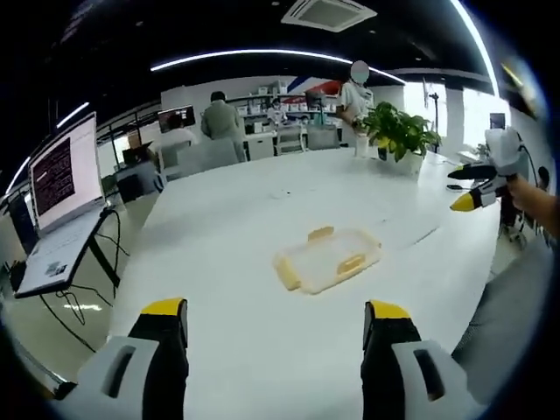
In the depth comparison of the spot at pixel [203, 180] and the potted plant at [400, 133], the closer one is the potted plant at [400, 133].
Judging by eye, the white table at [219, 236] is 17 inches from the camera.
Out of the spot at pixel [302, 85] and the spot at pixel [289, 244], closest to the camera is the spot at pixel [289, 244].
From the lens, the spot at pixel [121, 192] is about 133 inches away.
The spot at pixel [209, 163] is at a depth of 51 inches.
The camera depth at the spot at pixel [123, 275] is 12 inches.
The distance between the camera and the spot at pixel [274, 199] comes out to 22 inches.
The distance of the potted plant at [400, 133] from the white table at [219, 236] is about 31 inches.
